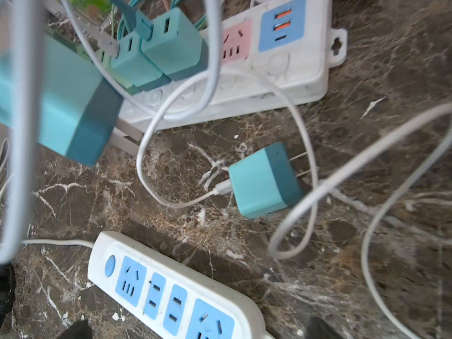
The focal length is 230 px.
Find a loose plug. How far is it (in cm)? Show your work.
Pixel: (262, 179)
Edges: (235, 195), (293, 170)
Apparent size = √((293 − 235)² + (195 − 170)²) = 63 px
True size ≈ 4.2 cm
Depth = focal length × true size ÷ apparent size = 230 × 4.2 ÷ 63 = 15.3 cm
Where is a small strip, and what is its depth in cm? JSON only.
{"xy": [175, 306], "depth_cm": 18.5}
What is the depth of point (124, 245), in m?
0.233
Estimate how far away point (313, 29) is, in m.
0.164
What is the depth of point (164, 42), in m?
0.183
